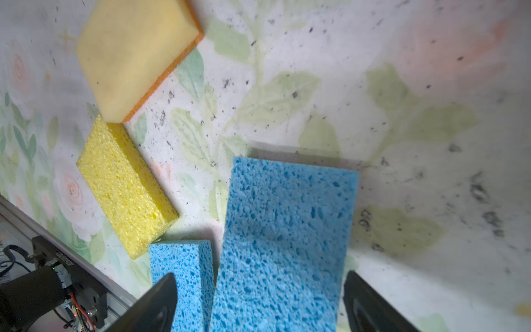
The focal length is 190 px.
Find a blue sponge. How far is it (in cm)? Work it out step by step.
Position in the image: (287, 230)
Edge pixels: (223, 243), (344, 260)
Size in pixels = √((344 - 223)² + (260 - 243)²) = 122 px
Actual size ≈ 7.0 cm
Depth = focal length × actual size / size in pixels = 190 × 7.0 / 122 = 10.9 cm
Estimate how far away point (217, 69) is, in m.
0.135
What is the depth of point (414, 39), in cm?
9.1
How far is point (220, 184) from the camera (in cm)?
15.3
